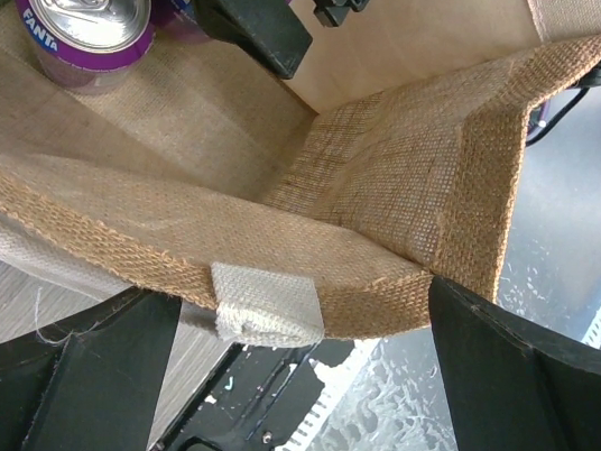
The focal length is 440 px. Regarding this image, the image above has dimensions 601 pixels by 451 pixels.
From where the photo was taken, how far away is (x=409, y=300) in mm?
156

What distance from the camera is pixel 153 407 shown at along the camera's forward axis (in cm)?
12.6

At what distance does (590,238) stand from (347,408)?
1.465 feet

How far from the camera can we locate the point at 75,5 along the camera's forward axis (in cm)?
20.8

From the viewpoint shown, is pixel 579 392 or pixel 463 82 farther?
pixel 463 82

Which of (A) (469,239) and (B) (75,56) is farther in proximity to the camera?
(B) (75,56)

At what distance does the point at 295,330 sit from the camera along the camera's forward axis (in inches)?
5.12

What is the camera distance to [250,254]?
156mm

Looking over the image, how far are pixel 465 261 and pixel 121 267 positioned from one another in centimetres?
11.9

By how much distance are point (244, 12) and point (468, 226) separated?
0.115 metres

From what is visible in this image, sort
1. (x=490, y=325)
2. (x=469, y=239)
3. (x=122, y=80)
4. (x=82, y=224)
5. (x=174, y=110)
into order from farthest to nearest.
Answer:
(x=174, y=110), (x=122, y=80), (x=469, y=239), (x=82, y=224), (x=490, y=325)

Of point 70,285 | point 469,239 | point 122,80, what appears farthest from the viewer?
point 122,80

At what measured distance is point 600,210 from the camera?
63.1cm

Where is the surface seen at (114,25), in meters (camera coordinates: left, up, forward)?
(0.091, 0.098, 0.218)

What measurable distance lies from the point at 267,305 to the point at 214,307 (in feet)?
0.050

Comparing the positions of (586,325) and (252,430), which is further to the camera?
(586,325)

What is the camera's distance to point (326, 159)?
31.8cm

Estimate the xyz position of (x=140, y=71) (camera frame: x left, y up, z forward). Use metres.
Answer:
(0.118, 0.114, 0.328)

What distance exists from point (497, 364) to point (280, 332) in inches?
2.35

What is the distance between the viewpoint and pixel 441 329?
135 mm

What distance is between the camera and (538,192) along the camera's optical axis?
558mm

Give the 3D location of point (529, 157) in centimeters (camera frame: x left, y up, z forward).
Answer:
(-28.7, 8.5, 54.2)

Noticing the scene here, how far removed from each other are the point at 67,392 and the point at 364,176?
18.4 cm
